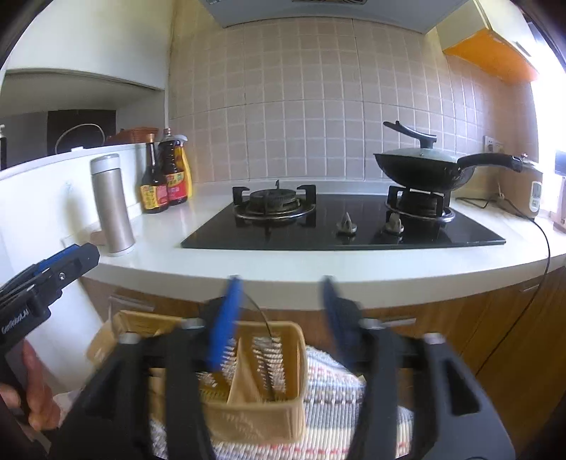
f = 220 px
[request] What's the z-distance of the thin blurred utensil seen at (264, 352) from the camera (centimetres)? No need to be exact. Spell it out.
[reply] fifteen centimetres
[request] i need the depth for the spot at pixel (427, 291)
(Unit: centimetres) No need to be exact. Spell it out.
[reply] twenty-six centimetres
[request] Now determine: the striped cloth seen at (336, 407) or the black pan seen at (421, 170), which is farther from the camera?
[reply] the black pan
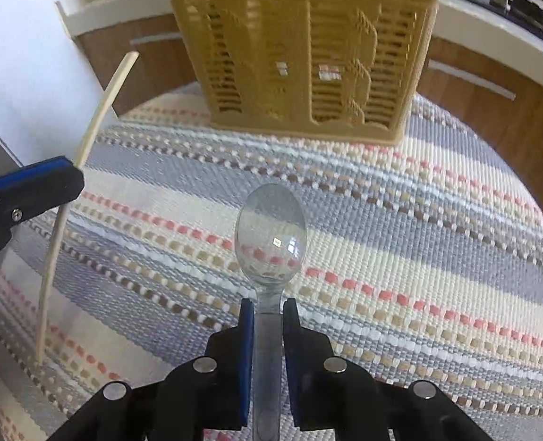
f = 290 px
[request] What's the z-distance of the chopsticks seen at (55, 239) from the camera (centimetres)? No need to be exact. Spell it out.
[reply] twelve centimetres
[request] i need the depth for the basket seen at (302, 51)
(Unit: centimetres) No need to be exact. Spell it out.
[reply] seventeen centimetres
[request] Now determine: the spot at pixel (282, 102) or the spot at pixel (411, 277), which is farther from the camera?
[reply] the spot at pixel (282, 102)
